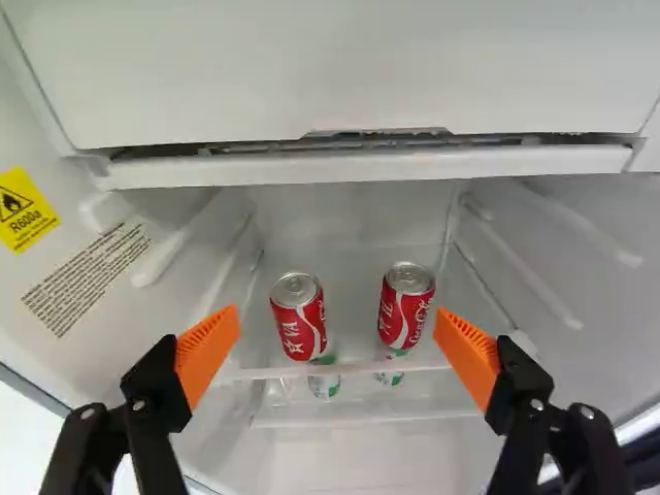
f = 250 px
(1) I want to know how far the surface at (569, 38) is from the surface at (241, 325). [millimetres] No need to be exact. Digits only.
Solution: 406
(2) I want to know how far the surface at (278, 204) is from the surface at (72, 66). [millimetres] No need to be exact. Digits only.
Solution: 358
(3) I want to know how far the surface at (494, 269) is from the surface at (131, 128). [millimetres] No need to be exact. Digits only.
Solution: 429
(4) checking depth order, the surface at (241, 325) or the surface at (569, 38) nearer the camera?
Solution: surface at (569, 38)
(5) What is the distance between the camera and the surface at (278, 204), in millimetres? No need to be exact. Digits only.
Solution: 459
(6) By what amount is the surface at (253, 201) deeper than the surface at (494, 269), in millimetres? No need to be exact. Digits only.
Solution: 67
(7) What's the depth to the surface at (72, 66), in millimetres? No need to be exact. Digits only.
Solution: 102
(8) How far away from the viewer does the surface at (131, 128) sit, in millimetres? No need to be exact. Digits only.
Solution: 121
